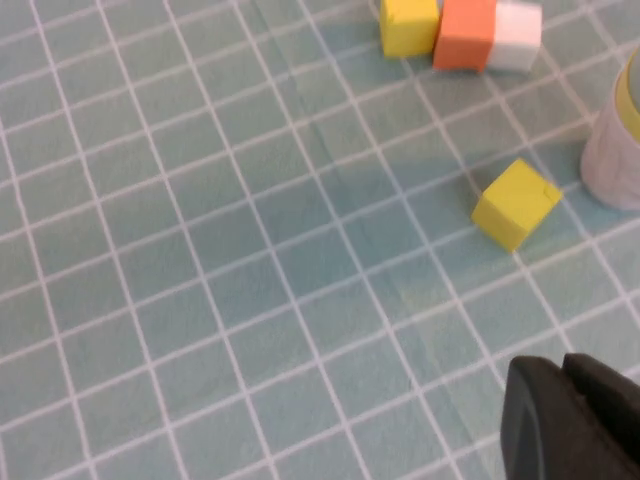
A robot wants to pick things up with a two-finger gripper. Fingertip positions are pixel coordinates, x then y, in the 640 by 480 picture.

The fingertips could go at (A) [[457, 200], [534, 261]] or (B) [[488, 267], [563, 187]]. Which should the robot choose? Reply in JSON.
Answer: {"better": "A", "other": "blocked"}

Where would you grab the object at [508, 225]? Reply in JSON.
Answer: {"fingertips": [[475, 191], [548, 235]]}

